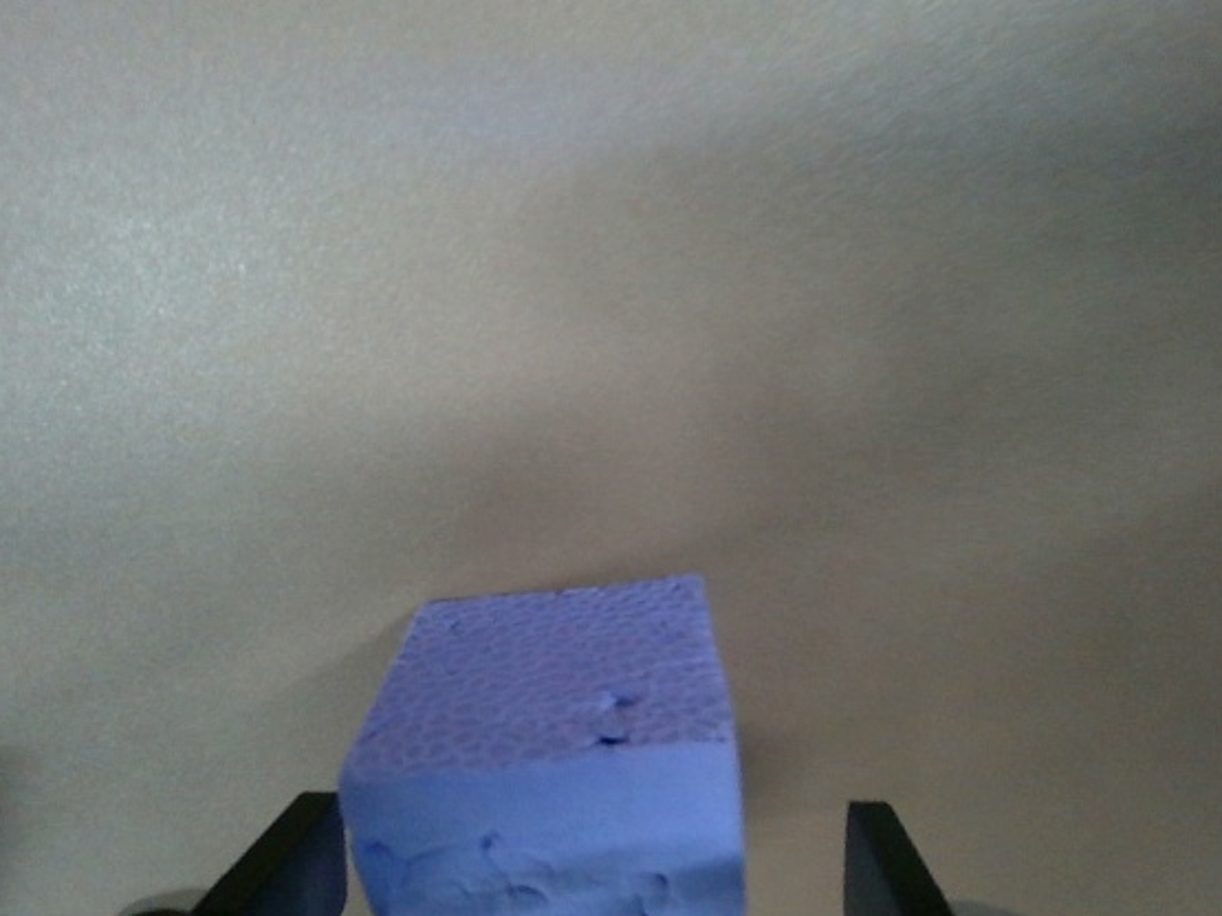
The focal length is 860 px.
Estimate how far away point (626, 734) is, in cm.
12.6
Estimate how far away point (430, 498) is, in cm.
17.1
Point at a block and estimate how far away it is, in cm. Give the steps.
Position in the image: (542, 776)
Opposite edges: (350, 829), (741, 806)
Span in the image = √((741 − 350)² + (829 − 806)²) = 392 px
Physical span ≈ 5.8 cm
Distance = focal length × physical span / span in the image = 860 × 5.8 / 392 = 12.7 cm
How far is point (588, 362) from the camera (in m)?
0.163
